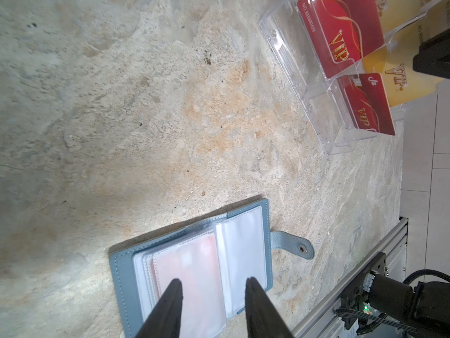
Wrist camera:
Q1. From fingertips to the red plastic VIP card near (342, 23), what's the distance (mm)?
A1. 253 millimeters

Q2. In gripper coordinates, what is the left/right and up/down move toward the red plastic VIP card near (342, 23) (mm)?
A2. right 132 millimeters, then up 134 millimeters

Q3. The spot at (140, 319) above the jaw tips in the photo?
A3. no

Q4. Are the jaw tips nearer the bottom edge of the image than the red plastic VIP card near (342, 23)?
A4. yes

